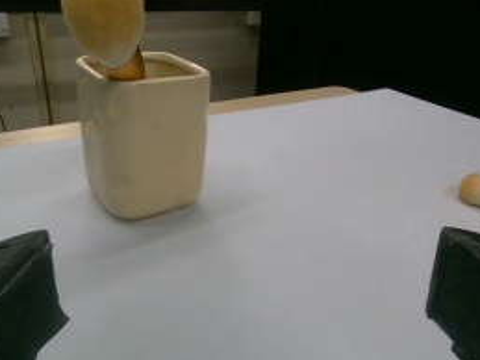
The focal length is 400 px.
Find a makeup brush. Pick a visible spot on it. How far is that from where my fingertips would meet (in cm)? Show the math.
Where the fingertips would meet: at (236, 245), depth: about 11.4 cm
Makeup brush: at (104, 19), depth: about 20.5 cm
Ahead = object depth - fingertip depth = 20.5 - 11.4 = 9.1 cm
Right of the fingertips: about -6.0 cm
Down from the fingertips: about -11.0 cm
Straight-line distance = sqrt(ahead^2 + right^2 + down^2) = sqrt(9.1^2 + (-6.0)^2 + (-11.0)^2) = 15.5 cm
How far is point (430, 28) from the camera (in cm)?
111.5
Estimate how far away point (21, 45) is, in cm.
132.8
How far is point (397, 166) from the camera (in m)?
0.437
